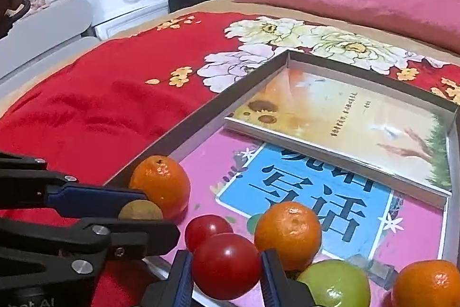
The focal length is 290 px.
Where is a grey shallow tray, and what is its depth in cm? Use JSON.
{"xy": [457, 203], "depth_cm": 17.2}
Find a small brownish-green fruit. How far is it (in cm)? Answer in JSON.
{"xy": [137, 209], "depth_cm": 14.6}
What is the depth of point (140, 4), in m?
1.241
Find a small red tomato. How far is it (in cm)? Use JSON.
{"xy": [227, 267], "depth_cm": 10.4}
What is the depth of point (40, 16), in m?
0.852
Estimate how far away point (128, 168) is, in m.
0.192
